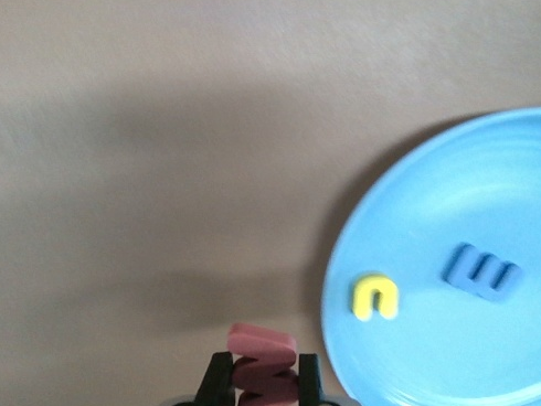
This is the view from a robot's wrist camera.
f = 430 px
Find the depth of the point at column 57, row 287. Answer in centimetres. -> ~24.0 centimetres.
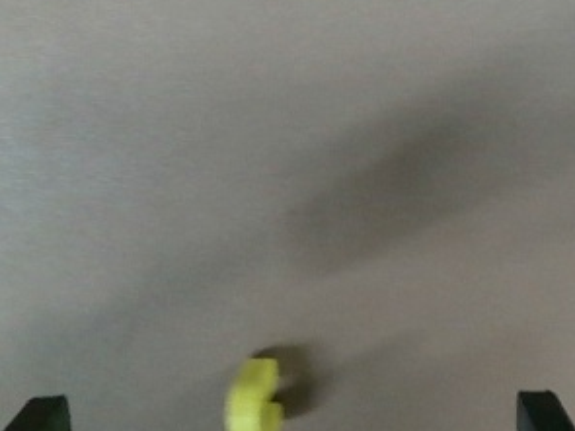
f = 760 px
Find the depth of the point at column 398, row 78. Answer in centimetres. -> ~19.5 centimetres.
